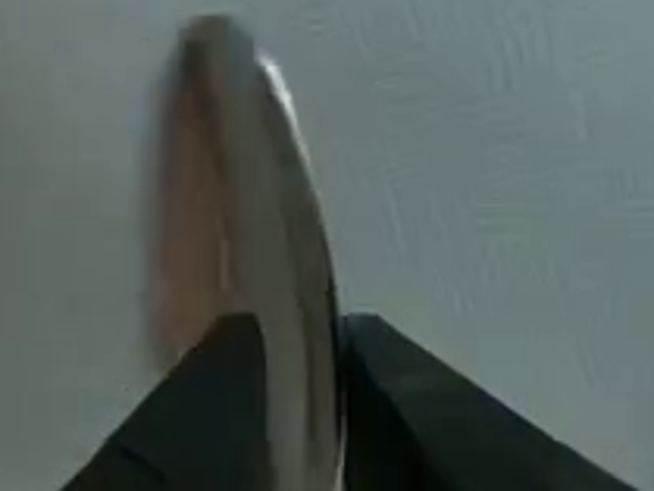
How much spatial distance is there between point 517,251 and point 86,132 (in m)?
0.058

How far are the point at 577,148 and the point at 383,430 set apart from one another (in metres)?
0.063

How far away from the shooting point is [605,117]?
133 millimetres

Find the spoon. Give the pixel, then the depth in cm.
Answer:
[295,292], 12.1 cm

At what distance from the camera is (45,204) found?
0.134 metres

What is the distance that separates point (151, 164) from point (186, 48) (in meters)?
0.016

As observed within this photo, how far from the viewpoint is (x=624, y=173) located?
0.439ft

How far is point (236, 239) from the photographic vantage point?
0.123 m

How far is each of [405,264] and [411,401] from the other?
5.2 cm

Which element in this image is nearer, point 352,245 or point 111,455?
point 111,455

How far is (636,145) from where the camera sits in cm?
13.3

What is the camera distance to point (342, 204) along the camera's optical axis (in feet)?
0.434

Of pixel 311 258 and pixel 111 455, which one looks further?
pixel 311 258

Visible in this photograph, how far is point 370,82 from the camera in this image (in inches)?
5.12

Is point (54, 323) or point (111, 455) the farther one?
point (54, 323)

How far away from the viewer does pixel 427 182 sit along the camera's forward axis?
0.434 feet

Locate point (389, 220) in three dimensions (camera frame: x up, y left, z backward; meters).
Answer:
(0.003, -0.008, -0.133)

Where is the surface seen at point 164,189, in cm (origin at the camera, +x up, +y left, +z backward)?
(0.8, 2.2, -13.4)
